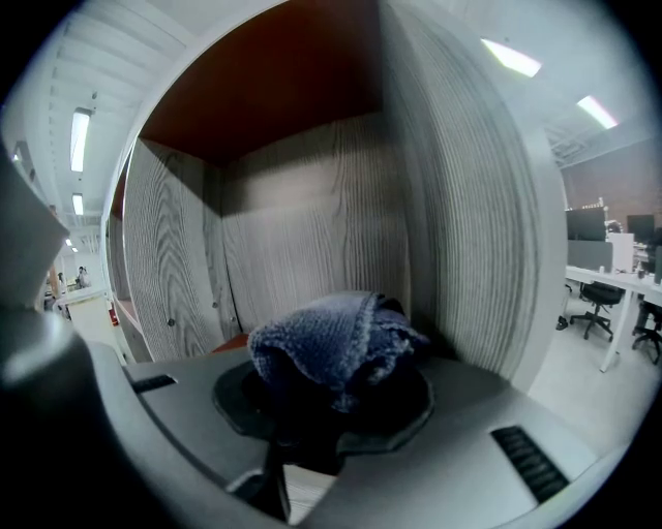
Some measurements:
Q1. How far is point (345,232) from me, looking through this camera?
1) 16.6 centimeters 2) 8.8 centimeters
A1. 1

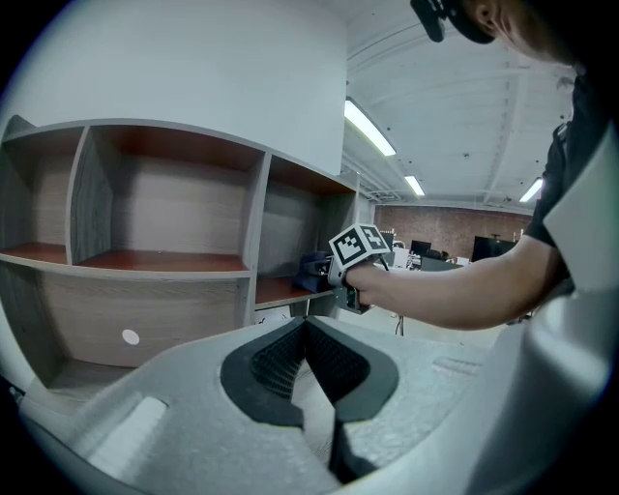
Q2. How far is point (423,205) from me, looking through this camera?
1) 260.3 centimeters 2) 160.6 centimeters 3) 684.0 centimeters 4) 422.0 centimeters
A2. 4

